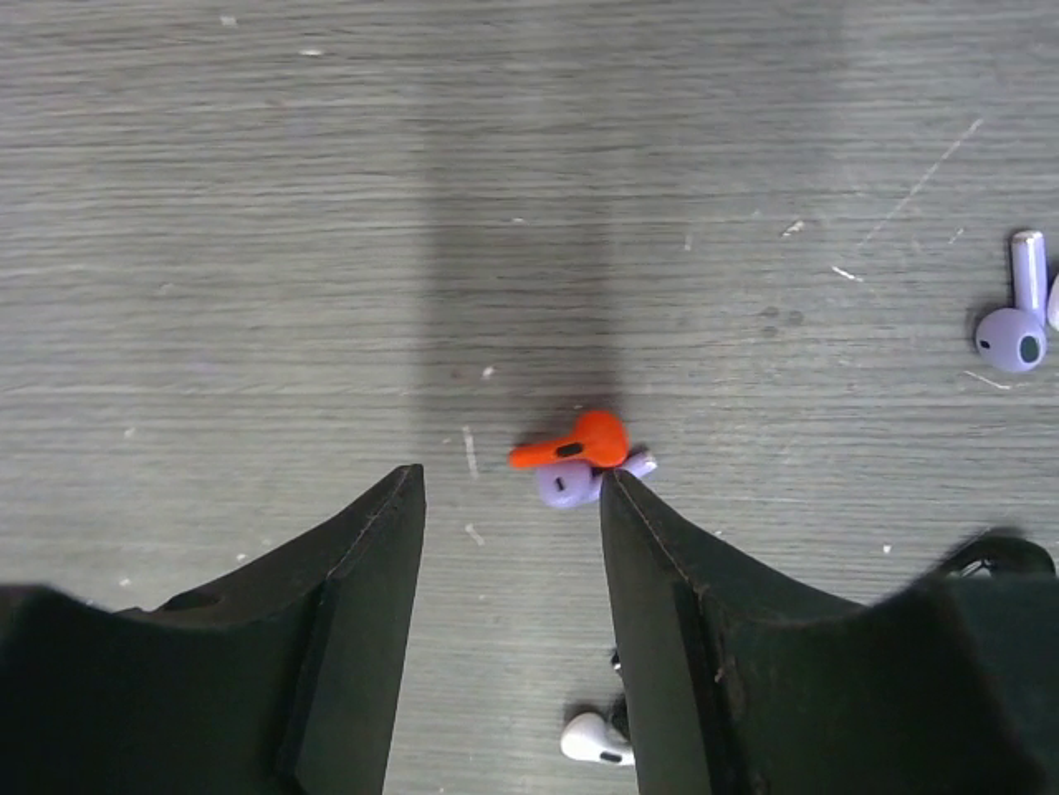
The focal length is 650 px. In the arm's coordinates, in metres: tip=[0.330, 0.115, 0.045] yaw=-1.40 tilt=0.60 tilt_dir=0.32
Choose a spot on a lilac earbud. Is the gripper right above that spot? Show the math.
Lilac earbud: pixel (1010, 338)
Going straight down, the gripper lands at: (524, 438)
Offset right in the image ≈ 0.116 m
Offset up in the image ≈ 0.031 m
Image right, in the arm's axes = (cos(yaw), sin(yaw)) = (cos(-1.40), sin(-1.40)) = (0.170, -0.985)
Image up, in the arm's axes = (-sin(yaw), cos(yaw)) = (0.985, 0.170)
Move = offset right · image right + offset up · image up = 0.116 · (0.170, -0.985) + 0.031 · (0.985, 0.170) = (0.050, -0.109) m
New position = tip + move = (0.330, 0.115) + (0.050, -0.109) = (0.380, 0.006) m
Length of the move = √(0.050² + (-0.109)²) = 0.120 m
Lined up (within 0.02 m)? 0.120 ≥ 0.02, so no
